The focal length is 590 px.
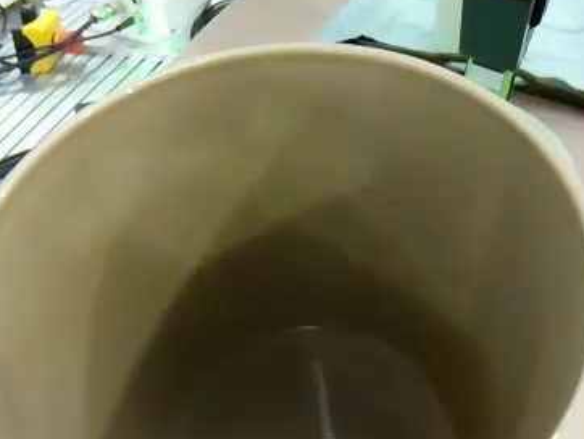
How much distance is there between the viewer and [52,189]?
0.100 metres

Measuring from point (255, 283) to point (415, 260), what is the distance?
1.54 inches

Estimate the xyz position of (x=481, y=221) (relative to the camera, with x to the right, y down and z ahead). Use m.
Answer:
(0.036, 0.000, 0.106)

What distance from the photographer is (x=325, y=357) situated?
0.153 meters

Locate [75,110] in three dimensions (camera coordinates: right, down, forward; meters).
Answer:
(-0.294, -0.152, 0.752)

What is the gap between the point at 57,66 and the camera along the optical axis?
0.847 m

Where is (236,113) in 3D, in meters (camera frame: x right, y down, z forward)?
(-0.011, -0.021, 0.115)

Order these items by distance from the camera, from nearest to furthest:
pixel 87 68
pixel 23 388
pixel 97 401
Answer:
pixel 23 388, pixel 97 401, pixel 87 68

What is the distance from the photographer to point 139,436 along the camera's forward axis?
0.127 metres

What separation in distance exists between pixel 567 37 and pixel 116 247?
66.9 centimetres

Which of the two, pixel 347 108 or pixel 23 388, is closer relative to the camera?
pixel 23 388

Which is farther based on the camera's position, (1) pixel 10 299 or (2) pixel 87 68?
(2) pixel 87 68

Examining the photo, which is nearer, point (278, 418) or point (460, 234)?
point (460, 234)

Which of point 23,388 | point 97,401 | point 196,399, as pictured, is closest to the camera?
point 23,388

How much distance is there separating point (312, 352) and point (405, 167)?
0.062 m

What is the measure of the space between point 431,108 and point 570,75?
1.746 ft

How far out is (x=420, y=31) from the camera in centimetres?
60.0

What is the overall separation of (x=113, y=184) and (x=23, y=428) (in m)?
0.049

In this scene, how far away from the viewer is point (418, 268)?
0.416 ft

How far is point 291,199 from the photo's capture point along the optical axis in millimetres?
128

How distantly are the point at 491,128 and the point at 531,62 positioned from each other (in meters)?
0.539

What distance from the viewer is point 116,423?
0.388 feet

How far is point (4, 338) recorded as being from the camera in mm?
88
